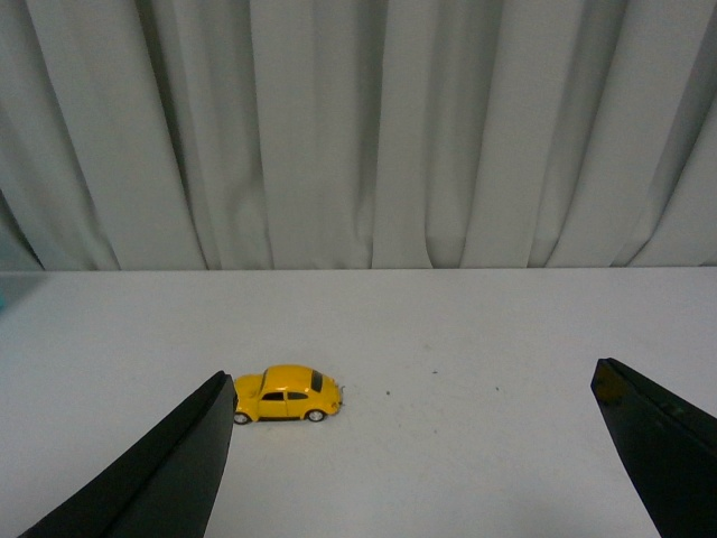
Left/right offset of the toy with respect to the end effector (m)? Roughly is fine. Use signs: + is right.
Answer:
-0.07
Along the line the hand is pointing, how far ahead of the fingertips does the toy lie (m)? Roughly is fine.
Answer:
0.20
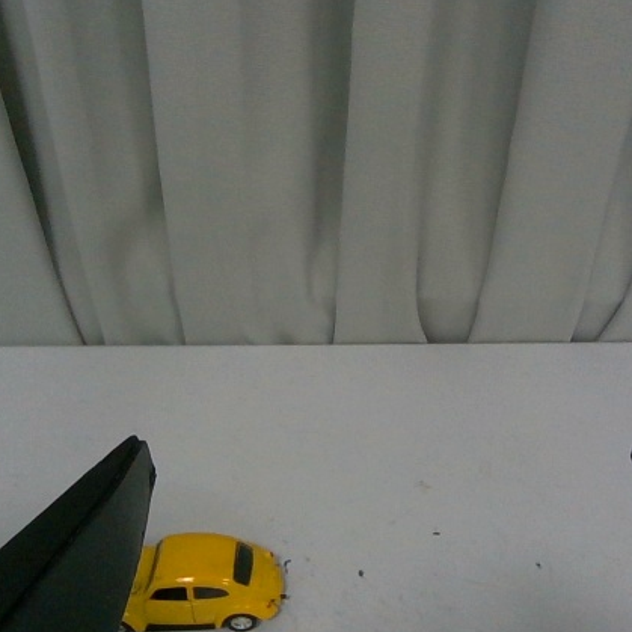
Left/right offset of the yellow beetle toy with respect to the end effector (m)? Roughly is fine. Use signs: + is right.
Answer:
-0.07
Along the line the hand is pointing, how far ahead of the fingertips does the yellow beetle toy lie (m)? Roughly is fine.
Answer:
0.12
